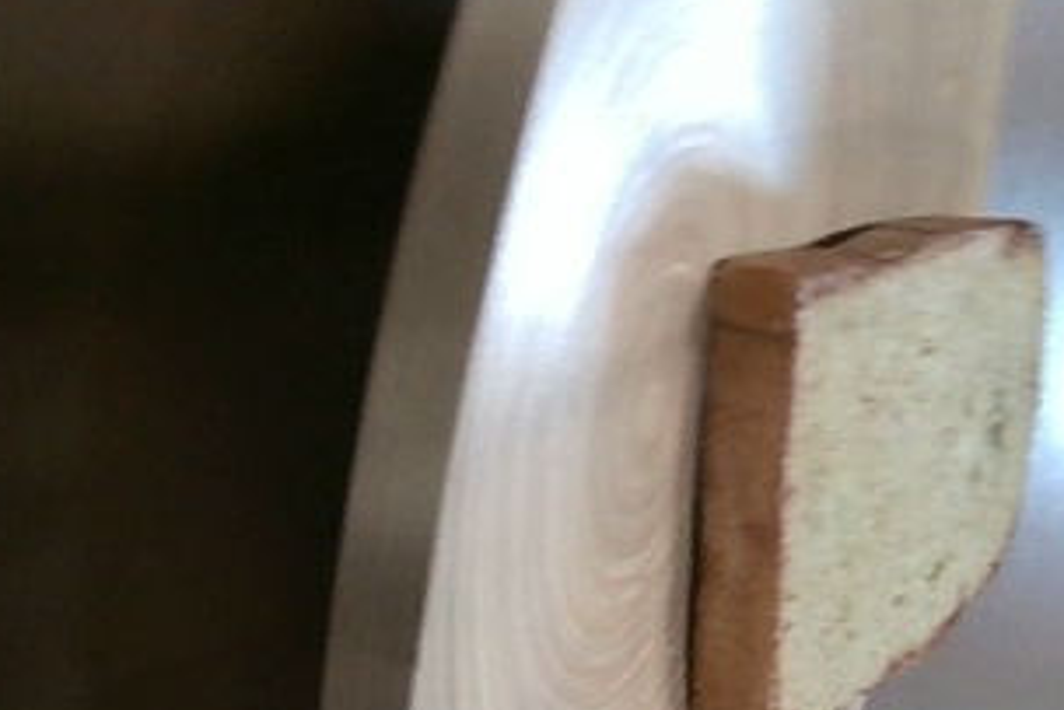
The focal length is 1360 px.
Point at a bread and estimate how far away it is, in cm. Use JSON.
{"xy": [869, 358], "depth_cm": 25.6}
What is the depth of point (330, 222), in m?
0.21
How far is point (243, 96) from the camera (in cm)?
19.4
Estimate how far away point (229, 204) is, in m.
0.20
